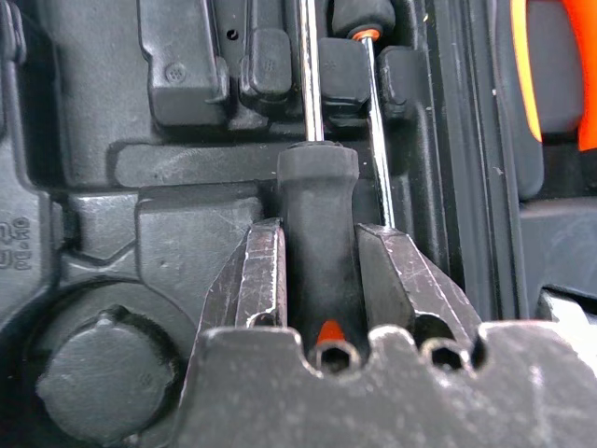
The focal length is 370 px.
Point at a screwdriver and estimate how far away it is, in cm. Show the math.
Location: (319, 201)
Endpoints: (278, 177), (359, 173)
Span in the image = √((359 − 278)² + (177 − 173)²) = 81 px
Physical span ≈ 2.0 cm
Distance from the camera = focal length × physical span / span in the image = 370 × 2.0 / 81 = 9.1 cm
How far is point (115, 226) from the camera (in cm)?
10.8
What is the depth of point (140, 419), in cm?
9.3
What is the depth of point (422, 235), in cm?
12.2
